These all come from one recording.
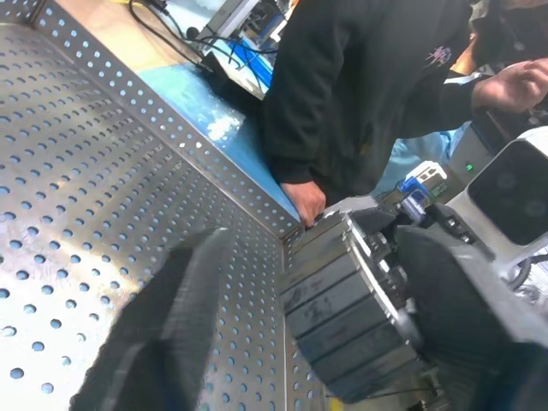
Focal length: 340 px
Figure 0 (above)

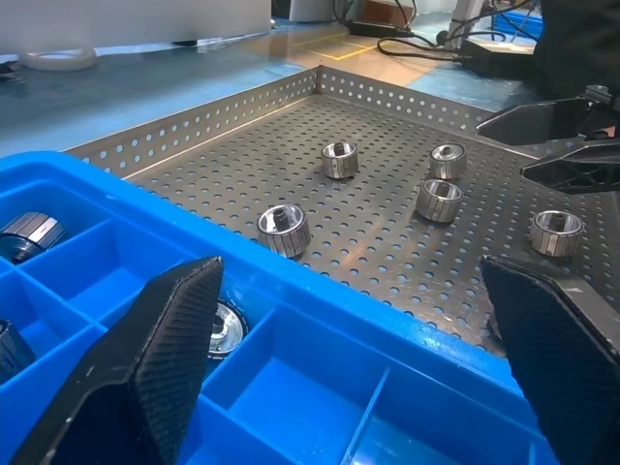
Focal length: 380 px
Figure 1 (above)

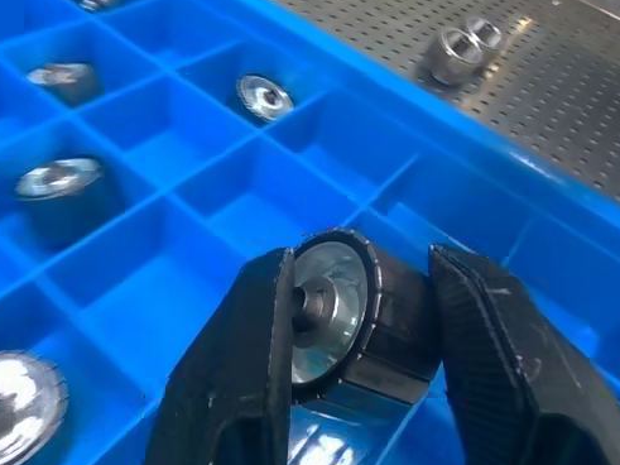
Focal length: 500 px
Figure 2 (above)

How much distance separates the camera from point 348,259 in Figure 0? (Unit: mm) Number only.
94
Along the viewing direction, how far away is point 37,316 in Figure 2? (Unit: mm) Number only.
158
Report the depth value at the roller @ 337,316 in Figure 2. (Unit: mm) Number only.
89
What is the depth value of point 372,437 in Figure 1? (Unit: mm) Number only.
164
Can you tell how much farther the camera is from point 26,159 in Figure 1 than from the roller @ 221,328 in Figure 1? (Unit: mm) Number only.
44
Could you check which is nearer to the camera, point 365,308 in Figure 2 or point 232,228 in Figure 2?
point 365,308 in Figure 2
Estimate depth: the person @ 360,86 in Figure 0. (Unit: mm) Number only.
634
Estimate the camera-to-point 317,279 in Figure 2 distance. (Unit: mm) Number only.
94
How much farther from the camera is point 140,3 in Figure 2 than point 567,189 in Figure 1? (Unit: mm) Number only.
38
